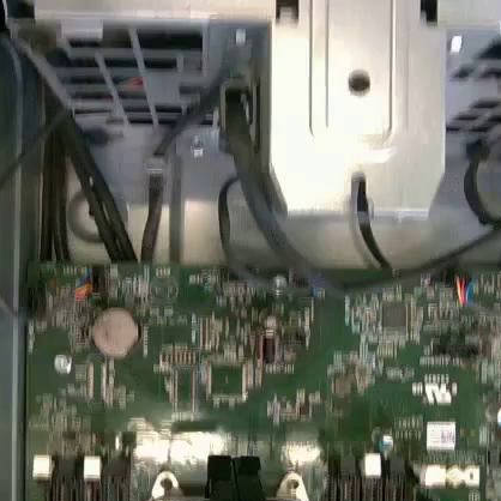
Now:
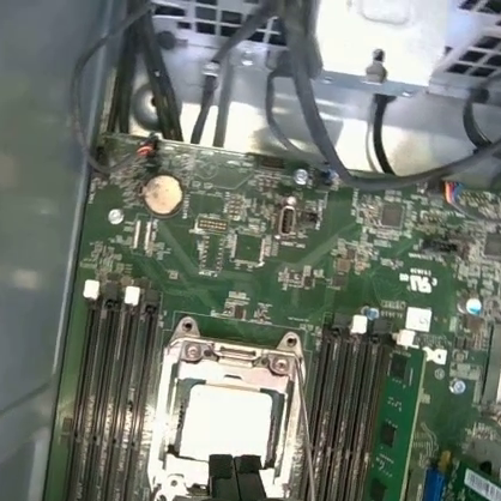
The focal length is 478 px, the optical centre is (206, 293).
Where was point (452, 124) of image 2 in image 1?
[451, 192]
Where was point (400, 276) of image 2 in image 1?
[413, 387]
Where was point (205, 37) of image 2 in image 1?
[143, 128]
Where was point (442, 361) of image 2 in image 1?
[476, 481]
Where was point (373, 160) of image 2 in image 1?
[362, 246]
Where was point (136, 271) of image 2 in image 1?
[95, 425]
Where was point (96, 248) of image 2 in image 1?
[45, 404]
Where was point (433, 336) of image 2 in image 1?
[461, 452]
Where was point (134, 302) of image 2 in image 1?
[96, 476]
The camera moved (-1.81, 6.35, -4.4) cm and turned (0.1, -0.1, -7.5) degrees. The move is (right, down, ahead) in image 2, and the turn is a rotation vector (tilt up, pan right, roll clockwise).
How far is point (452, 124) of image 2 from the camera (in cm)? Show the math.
Match in image 1: (451, 192)
Lens distortion: small
Corrected for the turn = (451, 192) rotated by (-0.1, 0.1, 7.5) degrees = (463, 226)
Parallax in y = 226 - 124 = 102 px
Pixels from centre = 226 - 293 = -67 px
Depth = (focal length · move down - pixels from centre · move ahead) / parallax = (478 · 6.35 - (-67) · (-4.4)) / 102 = (3035.3 - 294.8) / 102 = 2740.5 / 102 = 26.9 cm
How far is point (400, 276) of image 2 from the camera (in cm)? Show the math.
Match in image 1: (413, 387)
Lens distortion: small
Corrected for the turn = (413, 387) rotated by (-0.1, 0.1, 7.5) degrees = (400, 414)
Parallax in y = 414 - 276 = 138 px
Pixels from centre = 414 - 293 = 121 px
Depth = (focal length · move down - pixels from centre · move ahead) / parallax = (478 · 6.35 - 121 · (-4.4)) / 138 = (3035.3 - (-532.4)) / 138 = 3567.7 / 138 = 25.9 cm
